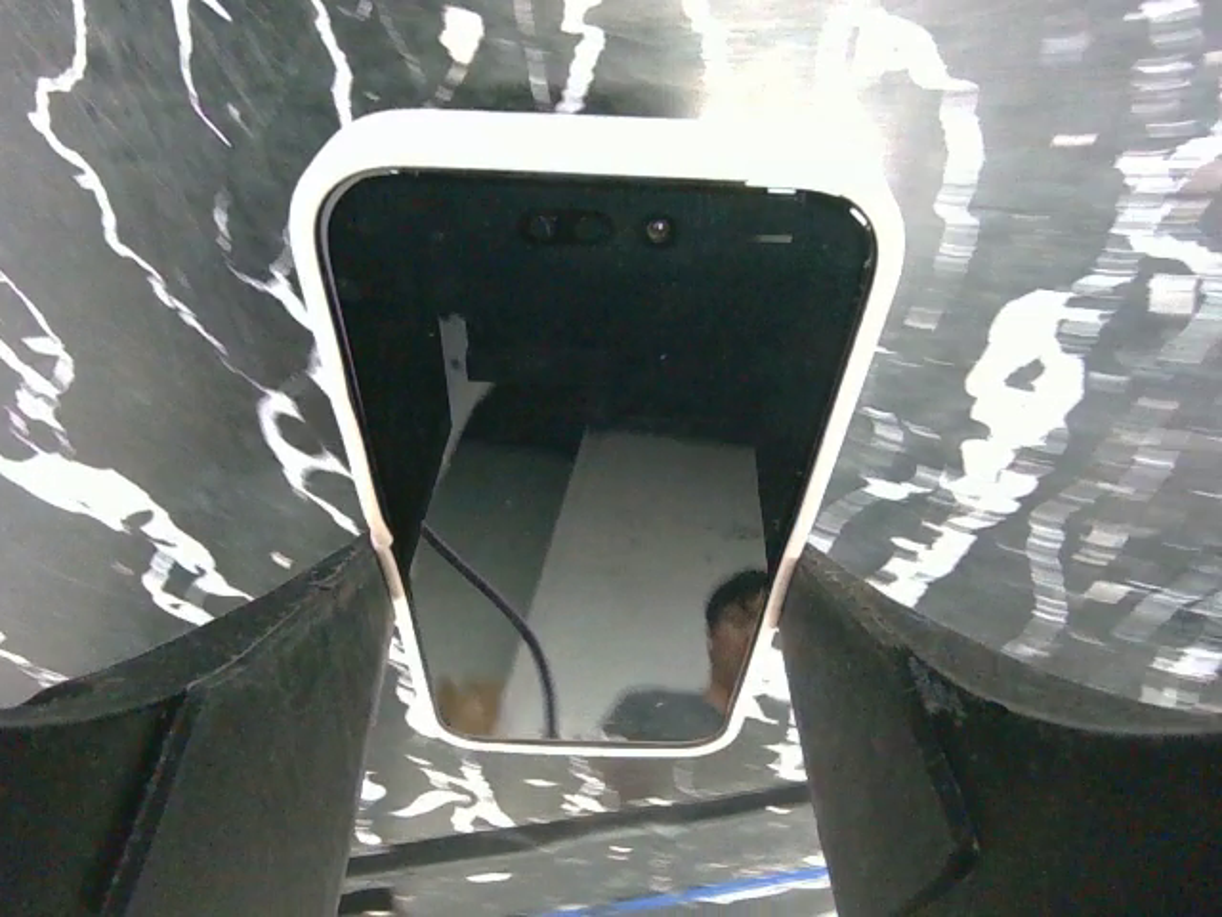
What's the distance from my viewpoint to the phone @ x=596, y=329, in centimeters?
11.0 centimeters
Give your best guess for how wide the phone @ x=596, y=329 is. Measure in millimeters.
79 millimeters
